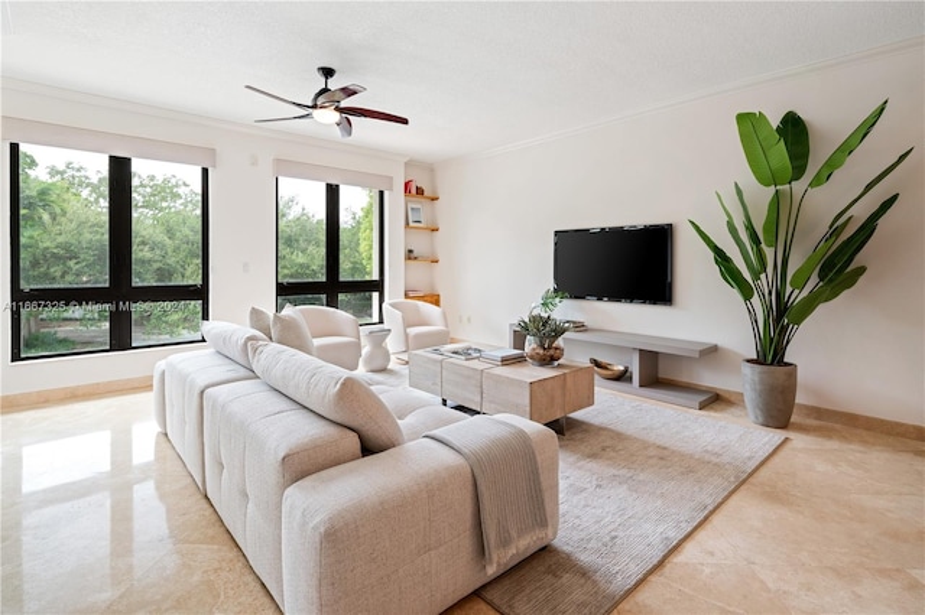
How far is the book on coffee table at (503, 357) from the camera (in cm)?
349.8
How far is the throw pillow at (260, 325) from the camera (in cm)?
304.3
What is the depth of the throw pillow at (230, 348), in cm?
260.5
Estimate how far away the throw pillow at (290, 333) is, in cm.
299.4
